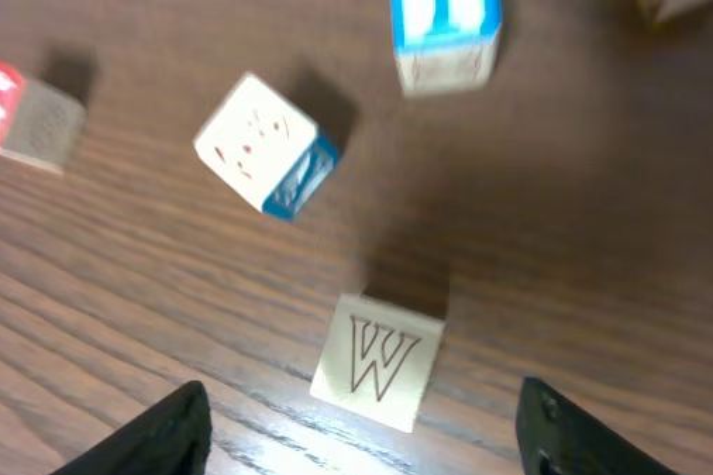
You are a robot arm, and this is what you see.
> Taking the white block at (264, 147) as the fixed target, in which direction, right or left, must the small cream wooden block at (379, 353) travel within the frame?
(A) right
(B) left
(B) left
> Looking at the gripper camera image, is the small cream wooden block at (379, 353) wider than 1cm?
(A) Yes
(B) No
(A) Yes
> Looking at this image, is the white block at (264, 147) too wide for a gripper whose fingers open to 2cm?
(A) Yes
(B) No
(A) Yes
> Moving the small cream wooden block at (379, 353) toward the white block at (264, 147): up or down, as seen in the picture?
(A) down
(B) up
(B) up
